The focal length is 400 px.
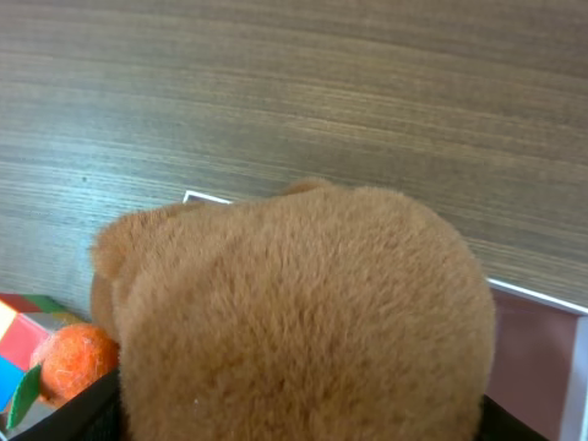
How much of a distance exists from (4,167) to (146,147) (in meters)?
0.114

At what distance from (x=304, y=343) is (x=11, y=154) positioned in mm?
336

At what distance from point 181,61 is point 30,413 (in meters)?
0.275

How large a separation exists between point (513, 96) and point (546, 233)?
103 mm

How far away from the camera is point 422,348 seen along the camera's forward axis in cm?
6.3

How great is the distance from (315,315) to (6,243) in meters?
0.312

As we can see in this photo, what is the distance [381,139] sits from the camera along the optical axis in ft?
0.952

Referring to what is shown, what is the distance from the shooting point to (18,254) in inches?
11.22

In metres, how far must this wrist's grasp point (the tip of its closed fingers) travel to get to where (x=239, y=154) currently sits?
0.218

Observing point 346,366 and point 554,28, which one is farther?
point 554,28

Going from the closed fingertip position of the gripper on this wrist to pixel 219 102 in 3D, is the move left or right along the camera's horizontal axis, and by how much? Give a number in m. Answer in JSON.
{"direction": "left", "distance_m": 0.054}

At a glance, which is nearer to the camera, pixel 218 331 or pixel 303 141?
pixel 218 331

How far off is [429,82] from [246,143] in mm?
144

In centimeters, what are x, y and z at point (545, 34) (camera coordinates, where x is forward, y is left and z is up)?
(30.2, -19.0, 14.0)

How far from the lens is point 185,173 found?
292 millimetres

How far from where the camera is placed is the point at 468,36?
0.305 m

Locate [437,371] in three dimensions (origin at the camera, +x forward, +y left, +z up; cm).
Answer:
(6.2, -2.2, -2.4)

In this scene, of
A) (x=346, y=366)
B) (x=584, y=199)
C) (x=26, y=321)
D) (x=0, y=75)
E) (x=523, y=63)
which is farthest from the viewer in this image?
(x=0, y=75)

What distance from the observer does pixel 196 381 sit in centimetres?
6.1

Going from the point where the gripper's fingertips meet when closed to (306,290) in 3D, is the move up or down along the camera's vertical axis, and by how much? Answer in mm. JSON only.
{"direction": "up", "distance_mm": 23}

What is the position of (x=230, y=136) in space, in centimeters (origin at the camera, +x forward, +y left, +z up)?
(29.7, 4.7, 6.3)

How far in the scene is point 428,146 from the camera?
0.943 ft

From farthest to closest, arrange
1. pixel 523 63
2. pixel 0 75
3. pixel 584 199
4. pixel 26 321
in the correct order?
pixel 0 75, pixel 523 63, pixel 584 199, pixel 26 321

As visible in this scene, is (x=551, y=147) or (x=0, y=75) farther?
(x=0, y=75)

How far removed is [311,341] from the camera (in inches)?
2.40

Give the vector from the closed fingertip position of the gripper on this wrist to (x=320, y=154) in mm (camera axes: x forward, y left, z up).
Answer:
(195, -22, 82)

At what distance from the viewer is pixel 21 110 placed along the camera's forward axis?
0.311 metres
